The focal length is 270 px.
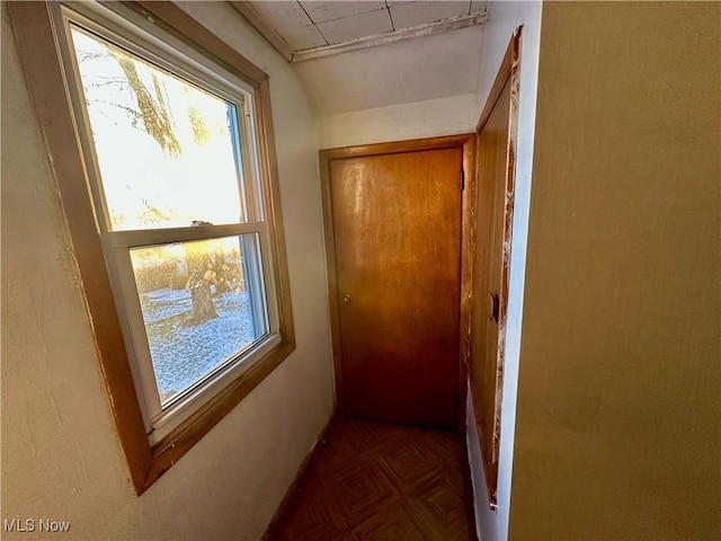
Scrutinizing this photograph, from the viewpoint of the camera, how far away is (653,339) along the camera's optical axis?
0.52 meters

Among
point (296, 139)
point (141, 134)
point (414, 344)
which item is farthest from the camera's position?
point (414, 344)

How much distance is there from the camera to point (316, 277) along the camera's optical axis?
68.3 inches

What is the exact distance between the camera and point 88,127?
0.66m

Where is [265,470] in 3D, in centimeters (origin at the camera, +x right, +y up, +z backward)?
(-44, -92, -124)

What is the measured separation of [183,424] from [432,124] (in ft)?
5.88

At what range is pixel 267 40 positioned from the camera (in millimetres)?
1218

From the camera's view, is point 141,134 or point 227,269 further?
point 227,269

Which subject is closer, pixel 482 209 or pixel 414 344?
pixel 482 209

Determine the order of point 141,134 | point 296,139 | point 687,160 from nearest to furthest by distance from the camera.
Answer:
1. point 687,160
2. point 141,134
3. point 296,139

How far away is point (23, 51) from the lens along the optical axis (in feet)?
1.73

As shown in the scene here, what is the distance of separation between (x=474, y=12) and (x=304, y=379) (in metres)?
1.94

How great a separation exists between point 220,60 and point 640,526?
1.80 metres

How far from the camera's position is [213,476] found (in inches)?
37.9

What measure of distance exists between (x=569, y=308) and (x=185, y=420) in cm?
114

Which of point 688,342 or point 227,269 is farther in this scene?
point 227,269

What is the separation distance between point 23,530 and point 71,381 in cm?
27

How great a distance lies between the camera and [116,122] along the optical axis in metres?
0.74

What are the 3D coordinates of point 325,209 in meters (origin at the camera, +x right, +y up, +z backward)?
(-0.23, 0.40, -1.76)

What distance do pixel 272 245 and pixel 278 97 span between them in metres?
0.74

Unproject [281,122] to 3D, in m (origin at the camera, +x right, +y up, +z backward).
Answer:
(-0.40, 0.74, -1.35)

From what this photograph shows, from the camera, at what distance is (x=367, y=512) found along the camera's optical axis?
4.52 ft

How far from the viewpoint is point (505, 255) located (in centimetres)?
70
